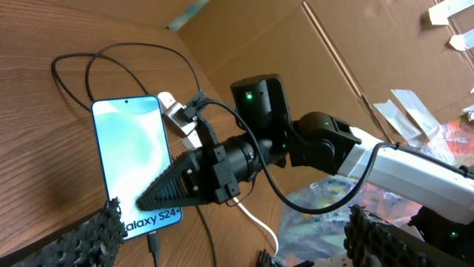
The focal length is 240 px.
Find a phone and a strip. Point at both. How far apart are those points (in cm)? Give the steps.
Phone: at (127, 119), depth ≈ 27.0 cm
Strip: at (397, 119), depth ≈ 82.0 cm
Offset across the image ≈ 67.4 cm
Depth offset = 82.0 − 27.0 = 55.0 cm
Total distance = √(offset across the image² + depth offset²) = √(67.4² + 55.0²) = 87.0 cm
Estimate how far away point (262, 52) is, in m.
0.883
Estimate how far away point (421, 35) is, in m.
0.738
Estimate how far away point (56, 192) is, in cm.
32.5
